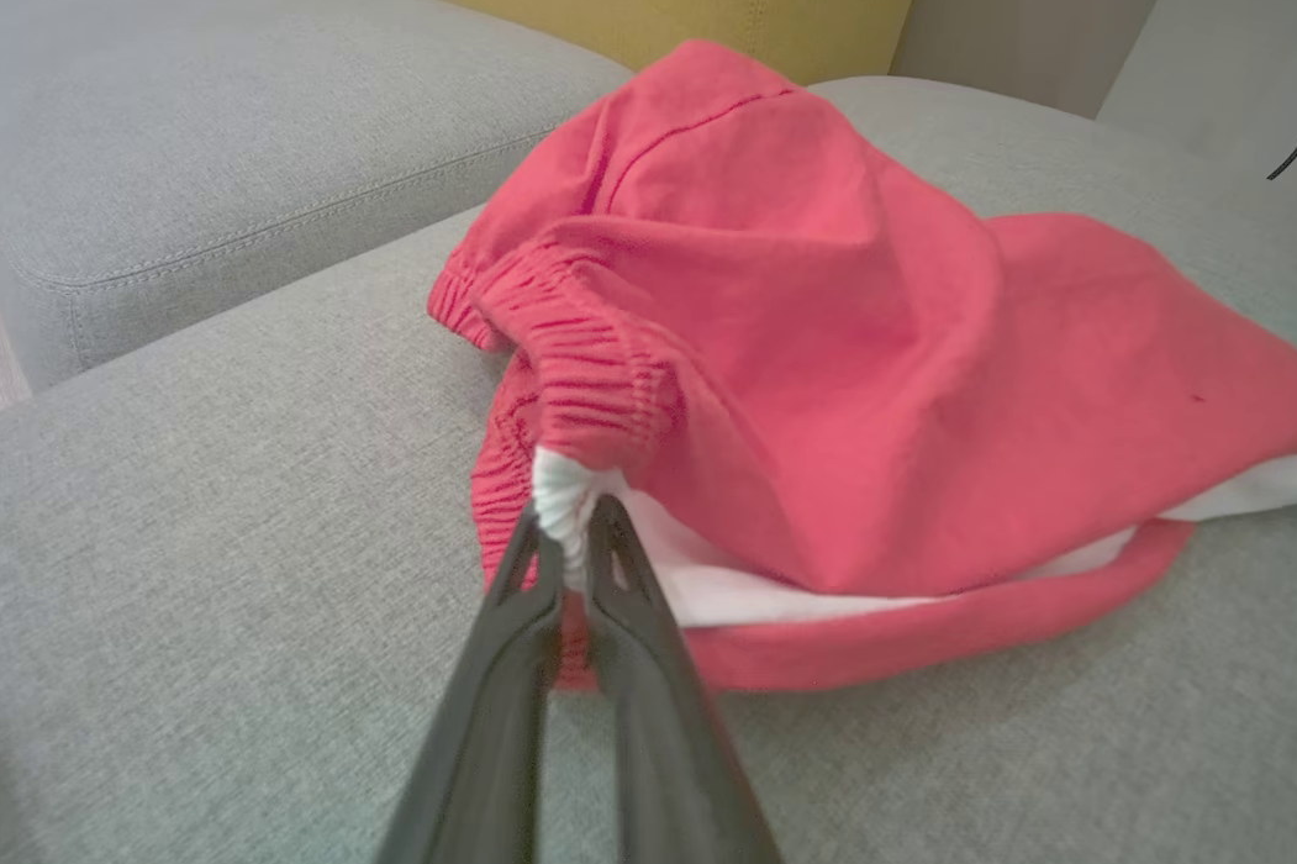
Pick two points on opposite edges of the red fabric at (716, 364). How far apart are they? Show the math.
True size ≈ 19.5 cm
Edges: (460, 245), (1162, 571)
Size in pixels = √((1162 − 460)² + (571 − 245)²) = 774 px
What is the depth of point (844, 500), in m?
0.125
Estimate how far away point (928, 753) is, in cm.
12.2
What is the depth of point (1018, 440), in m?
0.145
